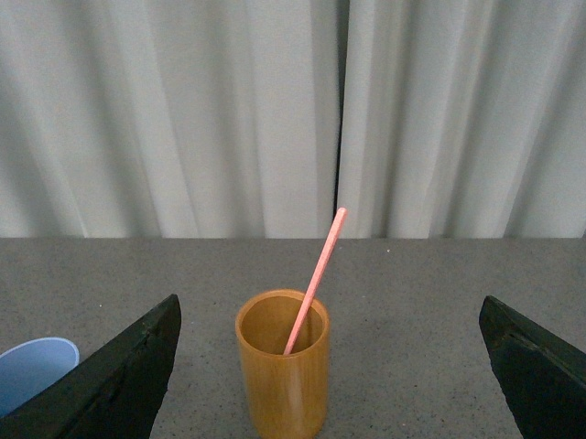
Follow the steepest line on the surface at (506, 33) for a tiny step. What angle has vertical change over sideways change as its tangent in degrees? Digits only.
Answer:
81
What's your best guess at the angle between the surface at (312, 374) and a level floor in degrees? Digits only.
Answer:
90
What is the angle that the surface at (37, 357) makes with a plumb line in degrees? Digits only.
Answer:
19
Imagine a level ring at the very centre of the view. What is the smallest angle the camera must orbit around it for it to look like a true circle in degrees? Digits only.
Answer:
62
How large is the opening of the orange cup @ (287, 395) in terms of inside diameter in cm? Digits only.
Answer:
6.8
